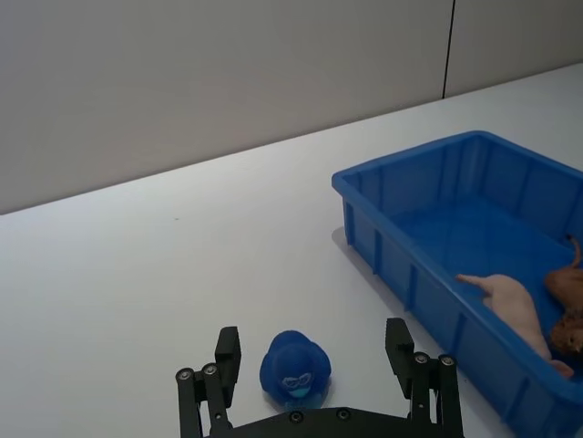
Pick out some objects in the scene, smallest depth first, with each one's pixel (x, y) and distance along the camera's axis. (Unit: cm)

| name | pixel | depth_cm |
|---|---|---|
| blue rubber toy | [294, 370] | 21.2 |
| blue plastic bin | [475, 203] | 38.3 |

